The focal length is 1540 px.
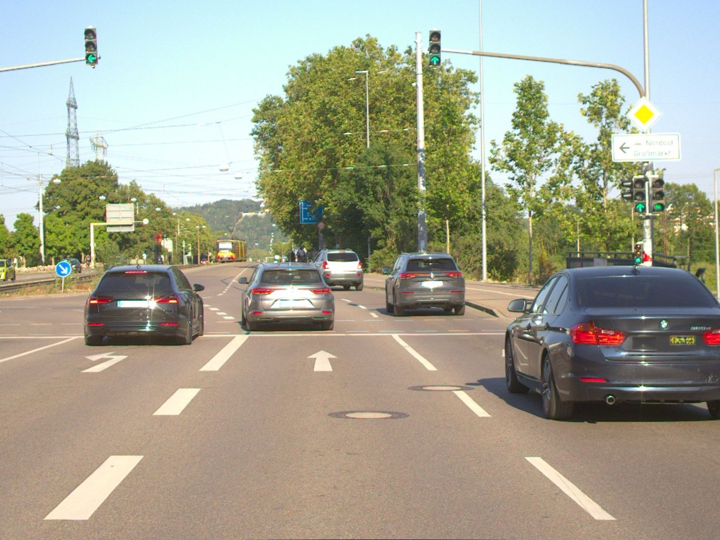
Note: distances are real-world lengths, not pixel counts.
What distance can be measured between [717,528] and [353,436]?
5002mm

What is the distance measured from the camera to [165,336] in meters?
26.9

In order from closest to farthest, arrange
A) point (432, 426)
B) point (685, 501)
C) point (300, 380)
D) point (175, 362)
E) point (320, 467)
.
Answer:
point (685, 501) → point (320, 467) → point (432, 426) → point (300, 380) → point (175, 362)

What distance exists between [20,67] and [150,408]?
67.0 ft

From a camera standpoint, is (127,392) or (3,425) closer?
(3,425)

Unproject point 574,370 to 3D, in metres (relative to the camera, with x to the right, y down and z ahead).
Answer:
(1.90, 0.88, 13.59)

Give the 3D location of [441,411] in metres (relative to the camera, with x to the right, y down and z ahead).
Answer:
(0.81, 1.41, 15.36)

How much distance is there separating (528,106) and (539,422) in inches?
1943

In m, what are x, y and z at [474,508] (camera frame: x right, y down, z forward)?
(0.69, 1.43, 9.32)

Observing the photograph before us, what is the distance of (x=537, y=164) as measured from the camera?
201 ft

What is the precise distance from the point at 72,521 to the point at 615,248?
142 ft

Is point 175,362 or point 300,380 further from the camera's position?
point 175,362

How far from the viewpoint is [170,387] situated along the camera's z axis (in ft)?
60.0

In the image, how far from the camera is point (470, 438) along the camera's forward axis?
43.2 ft

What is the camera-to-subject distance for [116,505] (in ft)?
31.5

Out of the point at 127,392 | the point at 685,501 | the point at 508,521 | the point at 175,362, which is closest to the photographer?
the point at 508,521

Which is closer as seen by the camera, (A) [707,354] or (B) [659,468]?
(B) [659,468]

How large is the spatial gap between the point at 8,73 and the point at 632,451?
985 inches

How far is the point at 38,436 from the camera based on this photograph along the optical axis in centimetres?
1328

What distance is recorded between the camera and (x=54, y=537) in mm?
8406

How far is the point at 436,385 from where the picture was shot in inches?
727

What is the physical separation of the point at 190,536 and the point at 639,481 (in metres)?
3.60

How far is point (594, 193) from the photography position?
2023 inches
